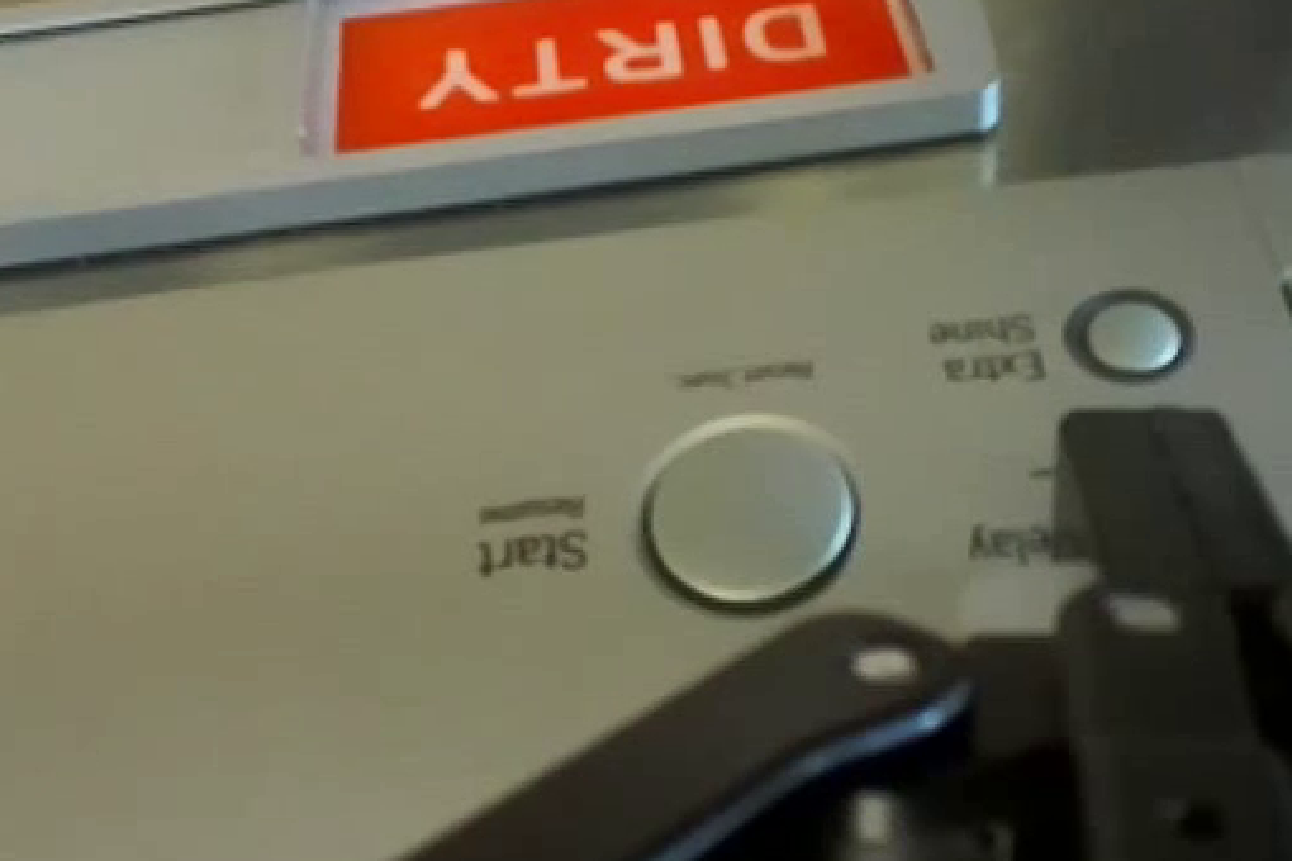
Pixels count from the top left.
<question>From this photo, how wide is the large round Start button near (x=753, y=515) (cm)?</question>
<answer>It measures about 2.2 centimetres.</answer>
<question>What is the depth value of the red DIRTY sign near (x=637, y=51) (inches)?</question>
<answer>That's 9.8 inches.</answer>
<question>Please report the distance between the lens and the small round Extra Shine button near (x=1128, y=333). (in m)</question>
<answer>Roughly 0.196 metres.</answer>
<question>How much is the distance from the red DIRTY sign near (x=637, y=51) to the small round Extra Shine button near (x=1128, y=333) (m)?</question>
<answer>It comes to 0.086 metres.</answer>
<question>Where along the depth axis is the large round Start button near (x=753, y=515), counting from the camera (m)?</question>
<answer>Roughly 0.183 metres from the viewpoint.</answer>
